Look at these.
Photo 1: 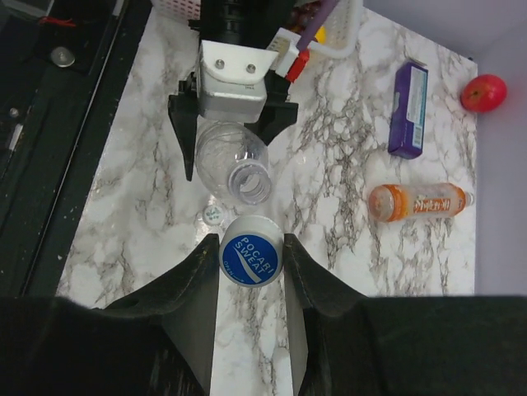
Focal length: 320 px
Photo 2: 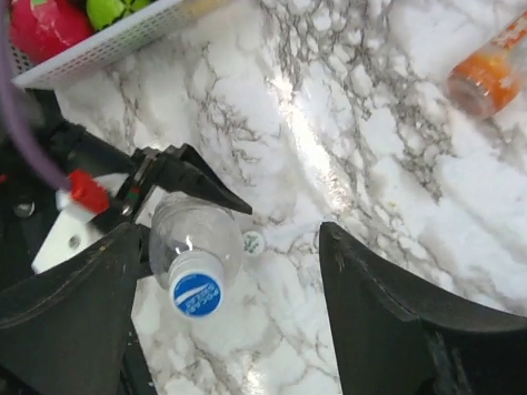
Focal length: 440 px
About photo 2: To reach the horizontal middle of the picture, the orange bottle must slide left.
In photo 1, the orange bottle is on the right.
